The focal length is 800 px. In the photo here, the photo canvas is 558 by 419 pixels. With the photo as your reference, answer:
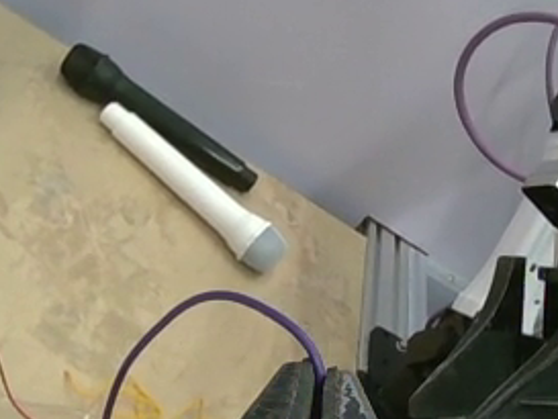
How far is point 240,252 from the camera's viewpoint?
2.623 ft

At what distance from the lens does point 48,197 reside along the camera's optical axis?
728 mm

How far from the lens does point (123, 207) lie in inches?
30.57

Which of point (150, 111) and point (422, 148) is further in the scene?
point (422, 148)

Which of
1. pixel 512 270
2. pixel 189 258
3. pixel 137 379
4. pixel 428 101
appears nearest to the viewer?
pixel 512 270

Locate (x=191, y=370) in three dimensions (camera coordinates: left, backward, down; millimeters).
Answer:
(73, -681, 137)

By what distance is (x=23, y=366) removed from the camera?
596 mm

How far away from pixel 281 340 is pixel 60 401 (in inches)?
9.59

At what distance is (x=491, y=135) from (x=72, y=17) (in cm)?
49.2

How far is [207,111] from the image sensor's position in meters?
0.954

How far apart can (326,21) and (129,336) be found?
1.348ft

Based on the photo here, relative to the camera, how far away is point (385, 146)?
0.952 meters

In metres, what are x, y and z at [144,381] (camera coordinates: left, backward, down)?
(0.107, -0.647, 0.138)

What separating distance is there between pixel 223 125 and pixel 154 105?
4.70 inches

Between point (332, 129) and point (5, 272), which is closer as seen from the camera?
point (5, 272)

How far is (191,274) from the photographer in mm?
764

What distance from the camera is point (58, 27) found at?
36.48 inches

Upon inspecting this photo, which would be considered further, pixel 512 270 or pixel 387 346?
pixel 387 346

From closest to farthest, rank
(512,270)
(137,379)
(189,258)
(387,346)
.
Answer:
1. (512,270)
2. (137,379)
3. (189,258)
4. (387,346)

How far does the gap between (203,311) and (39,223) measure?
16.1 centimetres

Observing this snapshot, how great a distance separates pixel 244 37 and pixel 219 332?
0.346 meters

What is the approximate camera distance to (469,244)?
1.017 meters

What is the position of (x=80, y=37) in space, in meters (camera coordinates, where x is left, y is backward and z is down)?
(0.220, -0.928, -0.191)
